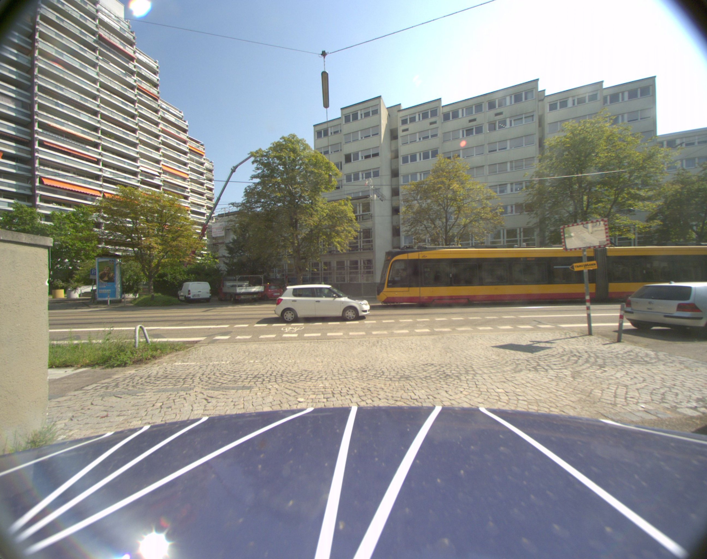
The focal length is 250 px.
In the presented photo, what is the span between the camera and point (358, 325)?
33.1ft

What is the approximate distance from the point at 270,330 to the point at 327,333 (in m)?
2.32

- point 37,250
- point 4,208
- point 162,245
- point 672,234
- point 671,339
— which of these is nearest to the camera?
point 671,339

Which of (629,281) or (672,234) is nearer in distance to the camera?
(629,281)

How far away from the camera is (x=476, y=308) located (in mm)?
14239

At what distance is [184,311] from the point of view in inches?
610

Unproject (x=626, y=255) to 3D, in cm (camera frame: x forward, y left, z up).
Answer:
(1460, -1595, 157)

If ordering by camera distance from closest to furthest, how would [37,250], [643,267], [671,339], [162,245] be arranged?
[671,339]
[643,267]
[162,245]
[37,250]

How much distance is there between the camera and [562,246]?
6930 mm

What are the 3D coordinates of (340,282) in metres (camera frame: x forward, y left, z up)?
(31.42, 1.84, -0.05)

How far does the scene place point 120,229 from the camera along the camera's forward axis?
2008 centimetres

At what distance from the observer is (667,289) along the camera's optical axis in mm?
6835

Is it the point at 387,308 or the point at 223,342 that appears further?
the point at 387,308

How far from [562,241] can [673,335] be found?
3.53 meters

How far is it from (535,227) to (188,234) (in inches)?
1371

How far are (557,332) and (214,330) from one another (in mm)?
12031

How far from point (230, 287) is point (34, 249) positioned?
31.6 m

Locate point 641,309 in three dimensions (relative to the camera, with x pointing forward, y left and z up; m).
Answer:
(6.97, -8.06, -0.78)

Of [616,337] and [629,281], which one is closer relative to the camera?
[616,337]

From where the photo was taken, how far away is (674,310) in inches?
249

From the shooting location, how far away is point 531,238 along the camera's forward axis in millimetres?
27758

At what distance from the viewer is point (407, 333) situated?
27.7 feet

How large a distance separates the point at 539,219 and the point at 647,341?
2907 centimetres
